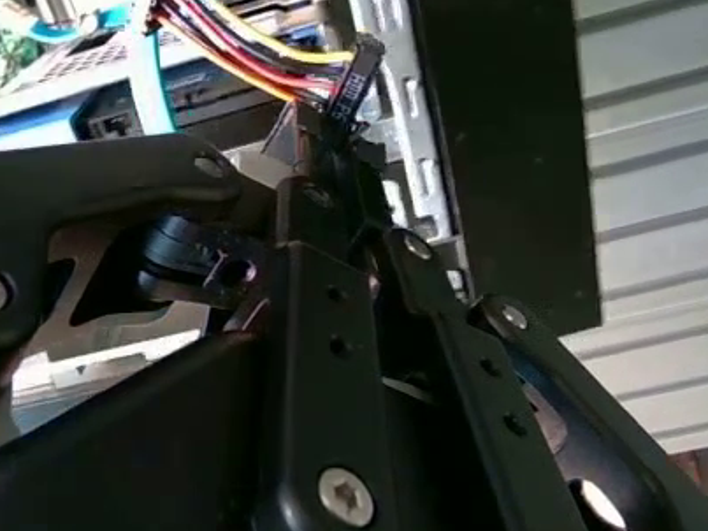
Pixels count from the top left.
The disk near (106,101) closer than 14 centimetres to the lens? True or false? False
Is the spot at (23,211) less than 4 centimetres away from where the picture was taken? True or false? False
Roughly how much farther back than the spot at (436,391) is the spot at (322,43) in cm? 9.2 centimetres
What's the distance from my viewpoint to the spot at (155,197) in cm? 10.0 centimetres
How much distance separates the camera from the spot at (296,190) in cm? 12.1 centimetres
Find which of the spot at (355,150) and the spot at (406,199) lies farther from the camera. The spot at (406,199)
